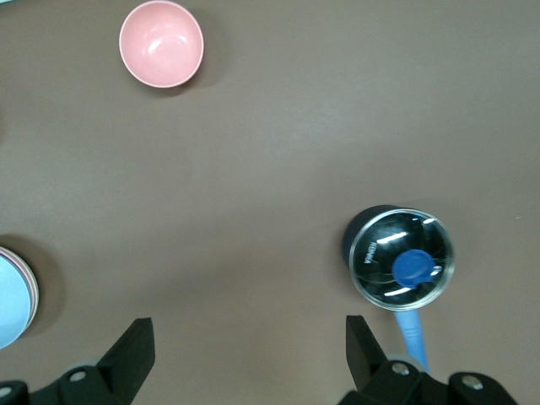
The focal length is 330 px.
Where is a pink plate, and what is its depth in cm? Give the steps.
Location: (162, 44)
Opposite edges: (119, 43), (202, 43)
Size in the image = 202 - 119 = 83 px
True size: about 13.5 cm
Depth = focal length * true size / size in the image = 330 * 13.5 / 83 = 53.7 cm
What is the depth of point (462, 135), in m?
0.592
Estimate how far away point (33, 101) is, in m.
0.586
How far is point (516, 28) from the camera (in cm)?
56.7
